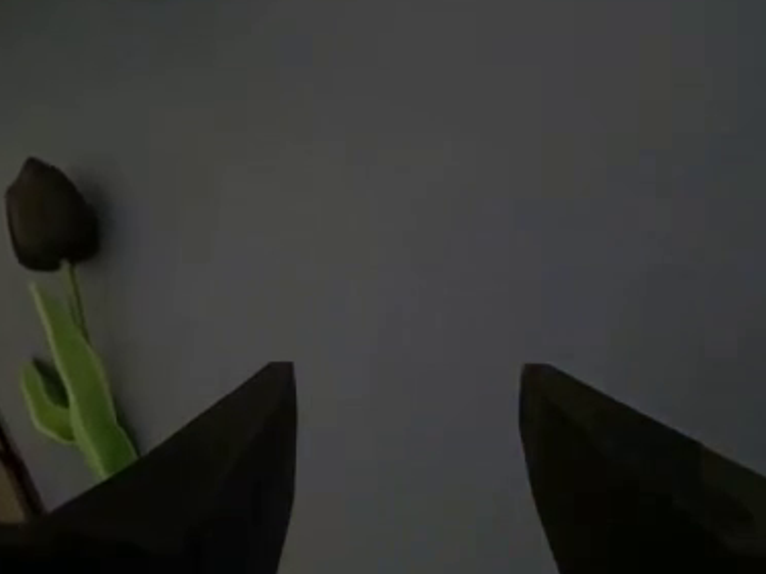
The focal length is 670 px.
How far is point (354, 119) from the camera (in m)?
0.21
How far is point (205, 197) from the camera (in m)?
0.25
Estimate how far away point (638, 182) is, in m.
0.16
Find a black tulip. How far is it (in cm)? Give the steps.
Pixel: (48, 209)
Opposite edges: (30, 158), (64, 260)
Size in the image = sqrt((64 - 30)**2 + (260 - 158)**2) = 108 px
Physical size ~ 4.6 cm
Distance from the camera = focal length * physical size / size in the image = 670 * 4.6 / 108 = 28.5 cm
